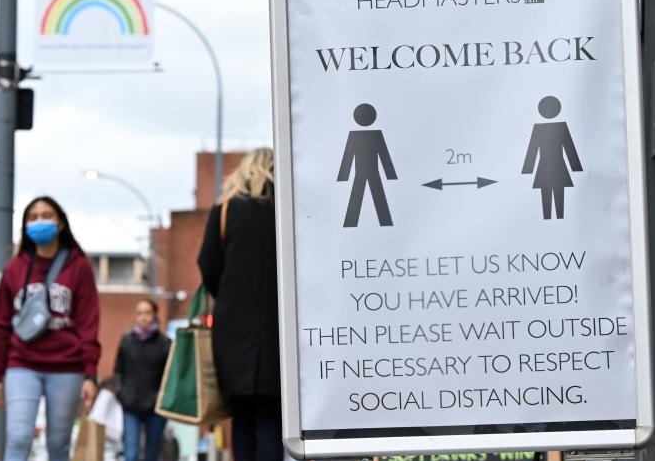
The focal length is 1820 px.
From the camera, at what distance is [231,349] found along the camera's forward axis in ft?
29.8

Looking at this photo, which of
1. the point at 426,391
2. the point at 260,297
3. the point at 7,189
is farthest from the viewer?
the point at 7,189

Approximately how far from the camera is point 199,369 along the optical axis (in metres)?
9.31

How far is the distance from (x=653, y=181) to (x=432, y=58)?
237 centimetres

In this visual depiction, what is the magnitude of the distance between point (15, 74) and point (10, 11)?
0.60 meters

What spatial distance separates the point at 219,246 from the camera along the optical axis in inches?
367

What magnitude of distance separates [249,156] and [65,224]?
5.13 feet

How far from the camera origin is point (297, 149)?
5.13 m

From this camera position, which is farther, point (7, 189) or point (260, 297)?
point (7, 189)

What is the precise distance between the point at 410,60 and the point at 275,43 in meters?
0.39

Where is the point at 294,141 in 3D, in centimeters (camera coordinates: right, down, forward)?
(-9, -25, 513)

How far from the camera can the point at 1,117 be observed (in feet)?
47.6

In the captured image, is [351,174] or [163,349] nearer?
[351,174]

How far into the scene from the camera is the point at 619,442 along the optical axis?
4956 mm

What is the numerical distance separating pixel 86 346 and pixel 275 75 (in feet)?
17.8

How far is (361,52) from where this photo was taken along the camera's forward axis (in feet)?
17.0

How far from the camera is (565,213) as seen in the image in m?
5.06

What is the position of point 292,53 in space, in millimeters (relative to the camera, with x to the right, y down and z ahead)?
(-100, -505, 5202)

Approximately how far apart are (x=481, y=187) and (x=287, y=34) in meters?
0.71

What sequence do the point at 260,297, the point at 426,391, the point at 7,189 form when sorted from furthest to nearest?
the point at 7,189 → the point at 260,297 → the point at 426,391

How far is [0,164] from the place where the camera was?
14.5 metres

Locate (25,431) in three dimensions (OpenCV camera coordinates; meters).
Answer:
(-1.72, 1.14, 10.27)

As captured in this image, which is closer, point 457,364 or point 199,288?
point 457,364
